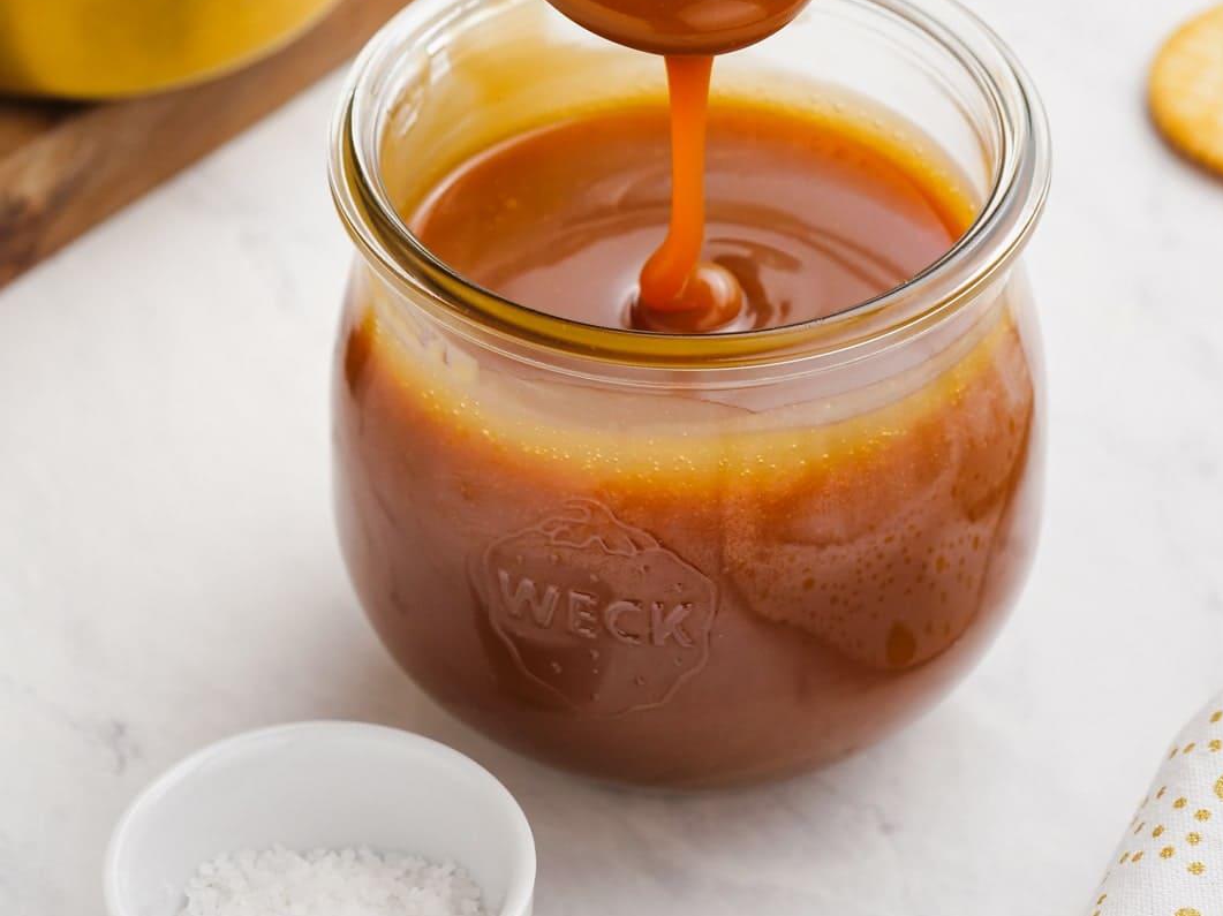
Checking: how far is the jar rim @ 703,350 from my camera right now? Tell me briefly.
In this image, the depth of the jar rim @ 703,350 is roughly 40.9 centimetres.
